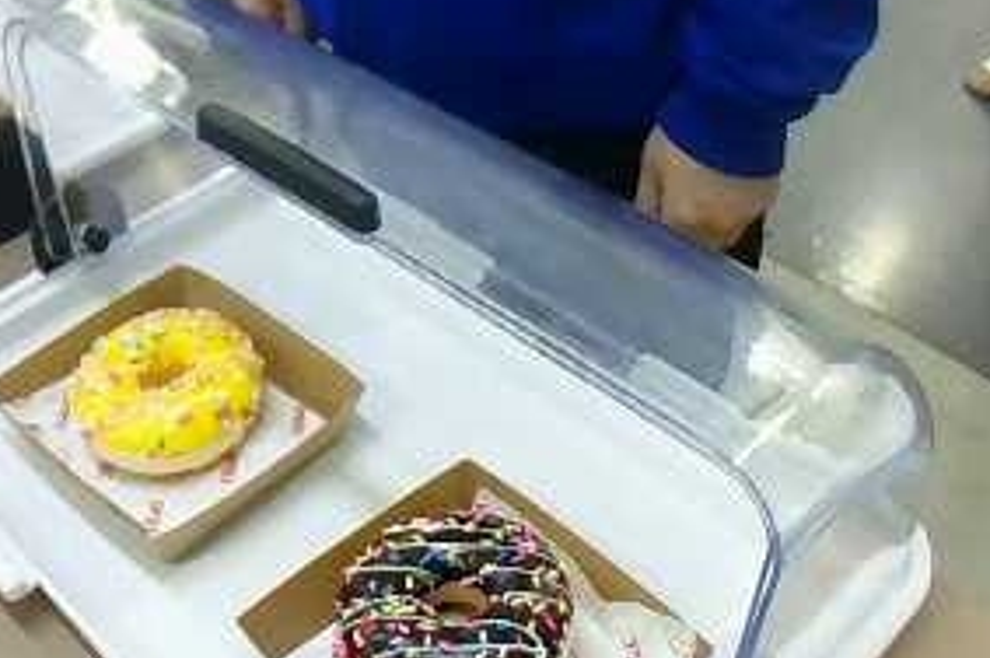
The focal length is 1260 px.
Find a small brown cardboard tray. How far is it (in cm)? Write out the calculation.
Location: (173, 512)
Endpoints: (72, 481), (282, 323)
Size in the image = sqrt((282 - 72)^2 + (481 - 323)^2) = 263 px
Physical size ≈ 12.6 cm
Distance from the camera = focal length * physical size / size in the image = 1260 * 12.6 / 263 = 60.4 cm
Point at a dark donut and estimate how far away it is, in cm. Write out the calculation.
Location: (460, 600)
Endpoints: (341, 612), (571, 612)
Size in the image = 571 - 341 = 230 px
Physical size ≈ 8.9 cm
Distance from the camera = focal length * physical size / size in the image = 1260 * 8.9 / 230 = 48.8 cm
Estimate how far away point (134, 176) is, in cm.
68.6
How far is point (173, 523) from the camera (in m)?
0.561
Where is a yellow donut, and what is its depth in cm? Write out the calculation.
Location: (166, 390)
Endpoints: (71, 392), (260, 392)
Size in the image = 260 - 71 = 189 px
Physical size ≈ 9.2 cm
Distance from the camera = focal length * physical size / size in the image = 1260 * 9.2 / 189 = 61.3 cm
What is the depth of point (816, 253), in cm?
196.2
